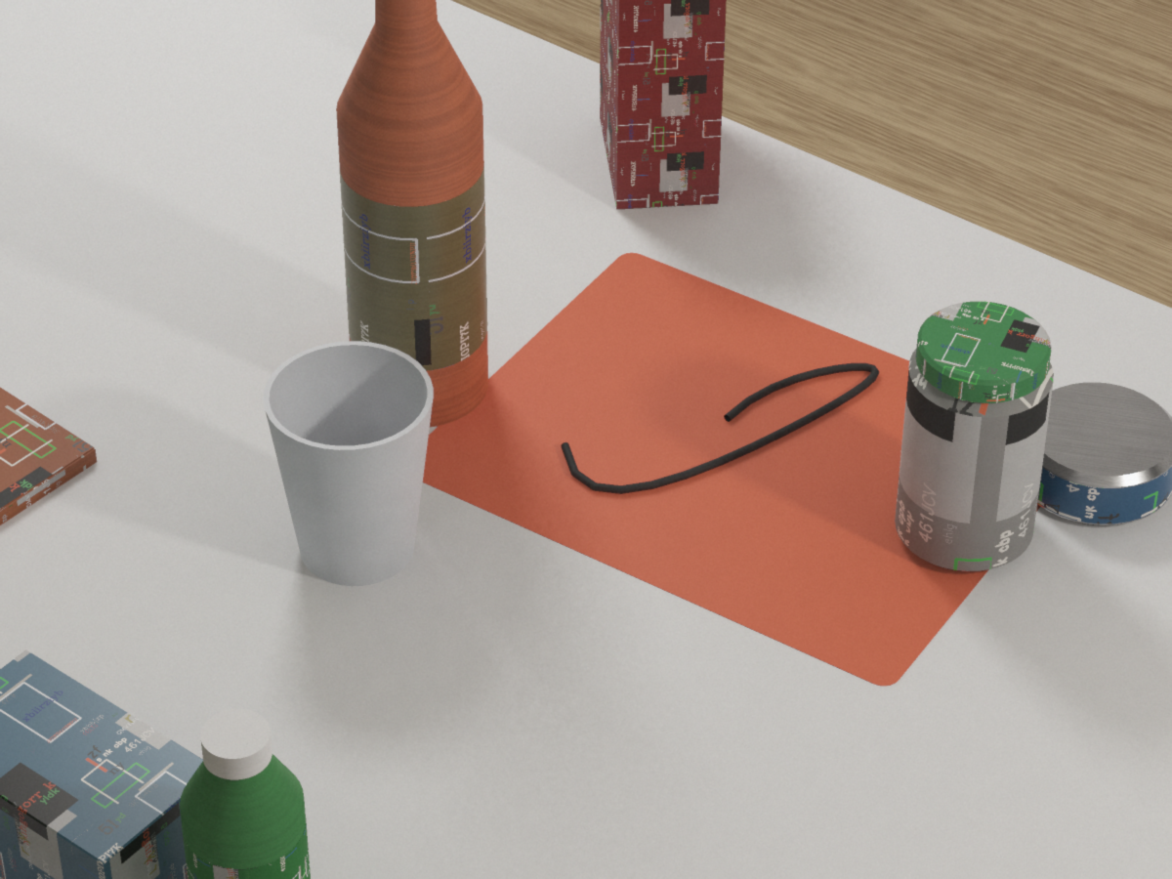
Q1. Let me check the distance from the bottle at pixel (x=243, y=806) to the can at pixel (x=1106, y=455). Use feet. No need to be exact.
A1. The bottle at pixel (x=243, y=806) and the can at pixel (x=1106, y=455) are 2 ft apart.

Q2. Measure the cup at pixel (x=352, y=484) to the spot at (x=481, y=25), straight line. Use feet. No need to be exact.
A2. The distance of the cup at pixel (x=352, y=484) from the spot at (x=481, y=25) is about 2 ft.

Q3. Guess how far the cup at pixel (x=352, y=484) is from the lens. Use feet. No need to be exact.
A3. Relative to the camera, the cup at pixel (x=352, y=484) sits at a depth of 5 ft.

